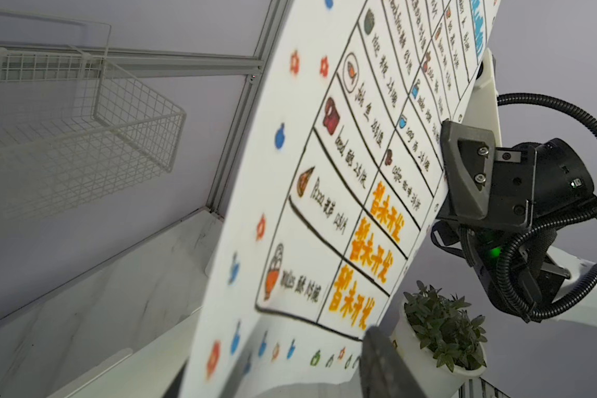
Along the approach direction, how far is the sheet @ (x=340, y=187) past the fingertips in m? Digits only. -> 0.038
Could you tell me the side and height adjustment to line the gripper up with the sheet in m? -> right 0.014; up 0.023
